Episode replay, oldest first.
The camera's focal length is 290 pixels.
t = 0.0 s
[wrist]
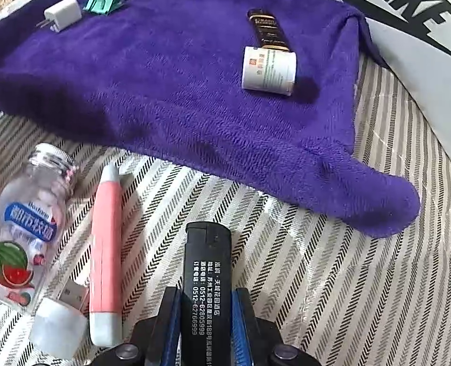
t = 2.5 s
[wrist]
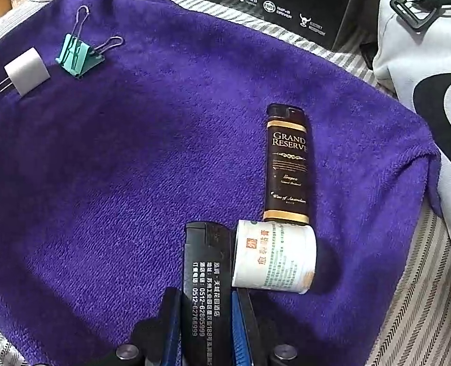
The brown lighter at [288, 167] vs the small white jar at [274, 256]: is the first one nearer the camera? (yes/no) No.
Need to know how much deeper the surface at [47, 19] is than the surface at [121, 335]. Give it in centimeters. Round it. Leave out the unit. 10
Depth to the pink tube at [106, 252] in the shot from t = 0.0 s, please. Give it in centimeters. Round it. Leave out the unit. 11
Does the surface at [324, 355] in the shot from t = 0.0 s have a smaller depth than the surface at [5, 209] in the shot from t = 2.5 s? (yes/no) Yes.
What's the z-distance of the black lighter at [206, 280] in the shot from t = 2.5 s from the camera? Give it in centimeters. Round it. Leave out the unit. 11
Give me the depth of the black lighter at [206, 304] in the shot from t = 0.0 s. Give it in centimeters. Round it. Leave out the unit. 11
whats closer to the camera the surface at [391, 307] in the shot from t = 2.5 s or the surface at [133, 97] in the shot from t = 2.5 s surface at [391, 307] in the shot from t = 2.5 s
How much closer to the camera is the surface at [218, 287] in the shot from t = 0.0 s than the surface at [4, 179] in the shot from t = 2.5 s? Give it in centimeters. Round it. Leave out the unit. 3
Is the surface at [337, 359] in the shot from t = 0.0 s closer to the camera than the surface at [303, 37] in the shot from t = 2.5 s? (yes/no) Yes.
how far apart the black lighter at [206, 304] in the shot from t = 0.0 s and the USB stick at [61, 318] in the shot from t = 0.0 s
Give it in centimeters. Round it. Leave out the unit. 6
